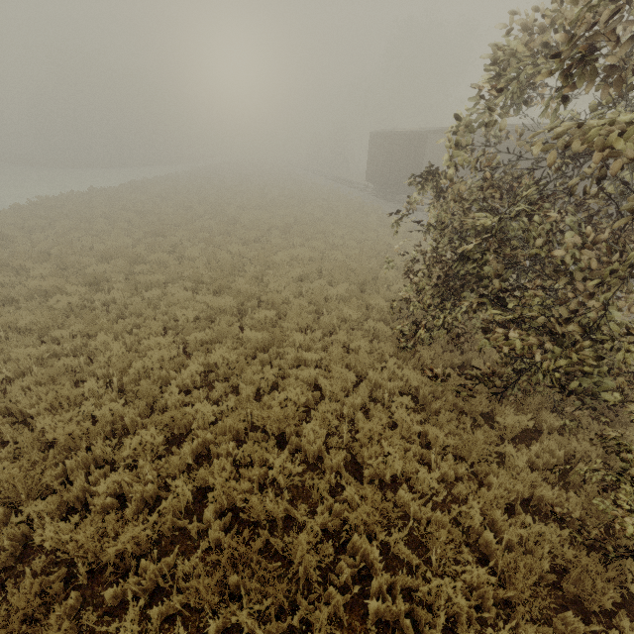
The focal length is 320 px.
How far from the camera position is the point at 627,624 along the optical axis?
10.8 ft

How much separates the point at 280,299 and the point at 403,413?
534cm

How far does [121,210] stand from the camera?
20.1 m

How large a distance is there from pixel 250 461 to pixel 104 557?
2059mm

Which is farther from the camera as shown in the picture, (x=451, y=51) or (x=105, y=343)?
(x=451, y=51)

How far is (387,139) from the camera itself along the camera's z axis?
2298 centimetres

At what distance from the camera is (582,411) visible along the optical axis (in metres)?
5.97

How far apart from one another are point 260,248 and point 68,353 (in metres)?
8.49

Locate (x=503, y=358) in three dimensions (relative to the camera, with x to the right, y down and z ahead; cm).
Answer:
(283, 62, 480)

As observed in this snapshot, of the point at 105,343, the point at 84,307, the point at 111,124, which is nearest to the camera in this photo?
the point at 105,343

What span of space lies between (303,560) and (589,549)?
3996 mm

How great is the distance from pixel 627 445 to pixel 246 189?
3143cm

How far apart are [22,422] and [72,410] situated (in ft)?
3.19

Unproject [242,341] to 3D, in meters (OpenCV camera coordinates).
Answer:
(-1.99, 0.64, 8.41)

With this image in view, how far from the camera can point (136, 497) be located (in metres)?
4.54

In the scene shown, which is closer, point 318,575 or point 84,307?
point 318,575

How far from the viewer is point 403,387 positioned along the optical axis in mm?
6918

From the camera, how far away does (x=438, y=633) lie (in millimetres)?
3371

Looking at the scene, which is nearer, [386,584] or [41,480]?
[386,584]

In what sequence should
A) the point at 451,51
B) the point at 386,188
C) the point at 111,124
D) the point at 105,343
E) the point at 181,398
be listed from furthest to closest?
the point at 111,124
the point at 451,51
the point at 386,188
the point at 105,343
the point at 181,398

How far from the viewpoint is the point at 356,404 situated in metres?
6.34
